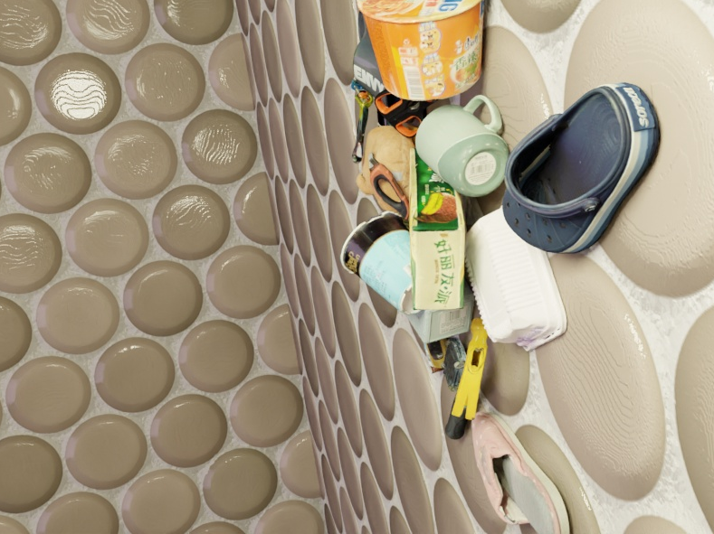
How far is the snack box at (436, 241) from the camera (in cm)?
105.2
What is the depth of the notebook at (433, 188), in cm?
124.1
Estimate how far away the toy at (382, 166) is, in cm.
132.9
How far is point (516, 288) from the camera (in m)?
0.96
